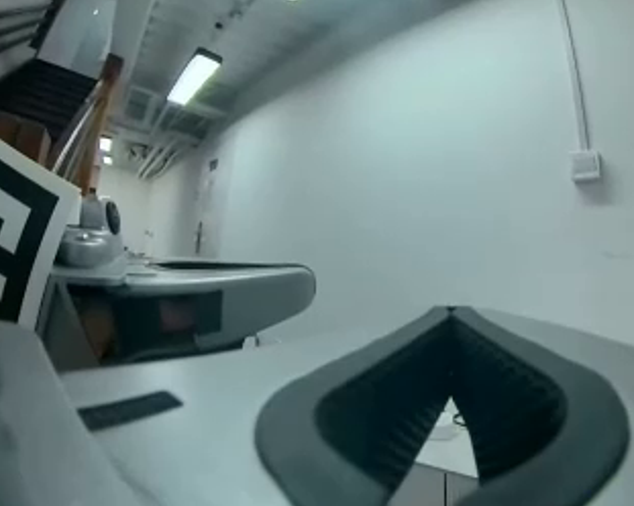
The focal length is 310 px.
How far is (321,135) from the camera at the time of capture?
1.788 metres

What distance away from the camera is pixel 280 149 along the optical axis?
2221 millimetres

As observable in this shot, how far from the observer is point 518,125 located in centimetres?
78.1

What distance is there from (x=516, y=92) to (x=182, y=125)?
4.323 metres

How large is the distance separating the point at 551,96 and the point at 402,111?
68.5 cm

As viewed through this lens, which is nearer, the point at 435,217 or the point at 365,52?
the point at 435,217

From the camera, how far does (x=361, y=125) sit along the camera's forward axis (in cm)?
147.4

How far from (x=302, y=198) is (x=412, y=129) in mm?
885

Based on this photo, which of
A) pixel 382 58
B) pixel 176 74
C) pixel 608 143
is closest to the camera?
pixel 608 143

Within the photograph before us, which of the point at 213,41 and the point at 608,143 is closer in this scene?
the point at 608,143

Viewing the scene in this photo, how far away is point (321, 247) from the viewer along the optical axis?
67.55 inches

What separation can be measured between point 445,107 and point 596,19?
667 millimetres

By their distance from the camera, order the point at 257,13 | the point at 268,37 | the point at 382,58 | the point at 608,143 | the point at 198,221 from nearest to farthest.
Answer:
the point at 608,143 < the point at 382,58 < the point at 257,13 < the point at 268,37 < the point at 198,221

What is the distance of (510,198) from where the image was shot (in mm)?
830

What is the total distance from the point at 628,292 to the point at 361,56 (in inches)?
66.64

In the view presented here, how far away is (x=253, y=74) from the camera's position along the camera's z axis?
284.2 cm

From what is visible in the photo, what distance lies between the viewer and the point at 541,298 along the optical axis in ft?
2.517

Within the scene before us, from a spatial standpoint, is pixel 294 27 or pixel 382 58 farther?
pixel 294 27

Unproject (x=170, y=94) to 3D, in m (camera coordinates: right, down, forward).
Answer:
(-1.500, -1.359, 2.804)

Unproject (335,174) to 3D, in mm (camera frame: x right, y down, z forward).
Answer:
(84, -407, 1639)

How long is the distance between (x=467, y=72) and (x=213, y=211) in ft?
9.794

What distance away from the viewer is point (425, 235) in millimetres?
1135

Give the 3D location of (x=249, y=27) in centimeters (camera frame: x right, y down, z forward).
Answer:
(-65.0, -162.2, 205.6)
